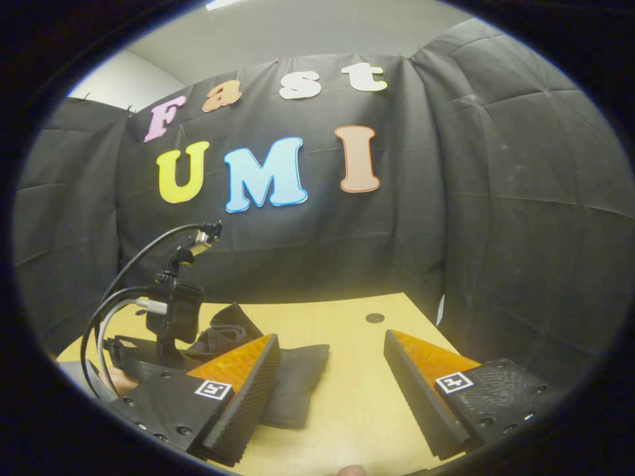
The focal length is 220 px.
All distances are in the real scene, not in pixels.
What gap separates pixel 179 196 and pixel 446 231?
1.199 metres

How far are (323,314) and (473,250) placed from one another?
57.0cm

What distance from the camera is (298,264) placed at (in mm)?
893

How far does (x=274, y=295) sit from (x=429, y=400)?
3.034 ft

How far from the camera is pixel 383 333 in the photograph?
0.515m

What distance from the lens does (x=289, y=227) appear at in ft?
2.846

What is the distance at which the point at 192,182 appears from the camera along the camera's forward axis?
0.878 meters

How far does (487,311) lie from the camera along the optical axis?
510mm

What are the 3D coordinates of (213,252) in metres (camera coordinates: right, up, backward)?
(-0.469, -0.063, -0.910)

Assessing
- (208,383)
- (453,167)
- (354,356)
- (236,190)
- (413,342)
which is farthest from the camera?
(236,190)

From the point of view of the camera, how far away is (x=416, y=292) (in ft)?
2.770

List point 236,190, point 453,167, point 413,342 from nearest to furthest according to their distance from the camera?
point 413,342
point 453,167
point 236,190

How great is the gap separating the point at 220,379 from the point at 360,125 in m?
0.951

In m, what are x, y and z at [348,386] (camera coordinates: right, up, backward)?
(0.061, -0.330, -0.333)

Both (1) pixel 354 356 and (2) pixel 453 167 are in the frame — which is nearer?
(1) pixel 354 356

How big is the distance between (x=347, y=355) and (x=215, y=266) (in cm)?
74.2

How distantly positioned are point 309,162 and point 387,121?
390mm

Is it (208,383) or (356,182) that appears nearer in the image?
(208,383)

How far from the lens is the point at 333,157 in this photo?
811 mm

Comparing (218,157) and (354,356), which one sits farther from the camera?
(218,157)

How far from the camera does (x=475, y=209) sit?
57.9 cm

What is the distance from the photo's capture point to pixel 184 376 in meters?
0.064

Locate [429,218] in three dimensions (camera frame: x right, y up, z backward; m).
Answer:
(0.436, 0.096, -0.772)
